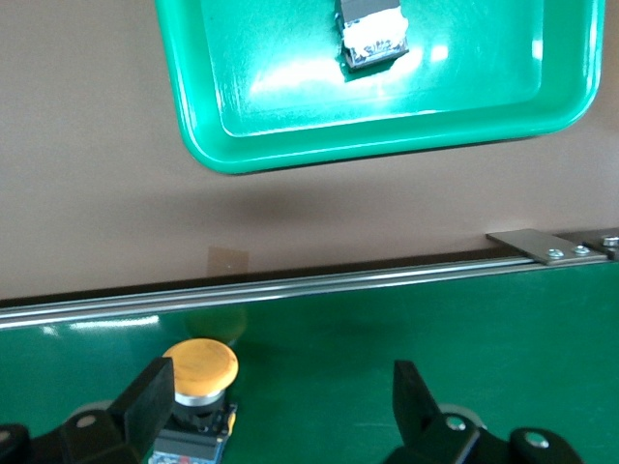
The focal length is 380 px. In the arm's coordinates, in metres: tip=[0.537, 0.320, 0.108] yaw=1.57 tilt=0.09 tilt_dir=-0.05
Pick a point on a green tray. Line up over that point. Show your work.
Green tray: pixel (267, 97)
Where the gripper would land: (291, 326)
Error right in the picture ≈ -0.017 m
Error up in the picture ≈ 0.130 m
Picture right, in the arm's axes = (cos(yaw), sin(yaw)) = (cos(1.57), sin(1.57)) = (0.001, 1.000)
Picture up, in the arm's axes = (-sin(yaw), cos(yaw)) = (-1.000, 0.001)
Move = error right × picture right + error up × picture up = -0.017 × (0.001, 1.000) + 0.130 × (-1.000, 0.001) = (-0.130, -0.017) m
Target = tip + move = (0.537, 0.320) + (-0.130, -0.017) = (0.407, 0.303) m
Distance to move = √((-0.130)² + (-0.017)²) = 0.131 m
Lined up before the move (within 0.02 m)? 0.131 ≥ 0.02, so no
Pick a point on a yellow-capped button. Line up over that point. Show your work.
Yellow-capped button: pixel (205, 362)
Where the gripper would land: (291, 326)
Error right in the picture ≈ -0.043 m
Error up in the picture ≈ -0.010 m
Picture right, in the arm's axes = (cos(yaw), sin(yaw)) = (cos(1.57), sin(1.57)) = (0.001, 1.000)
Picture up, in the arm's axes = (-sin(yaw), cos(yaw)) = (-1.000, 0.001)
Move = error right × picture right + error up × picture up = -0.043 × (0.001, 1.000) + (-0.010) × (-1.000, 0.001) = (0.010, -0.043) m
Target = tip + move = (0.537, 0.320) + (0.010, -0.043) = (0.547, 0.277) m
Distance to move = √(0.010² + (-0.043)²) = 0.044 m
Lined up before the move (within 0.02 m)? 0.044 ≥ 0.02, so no
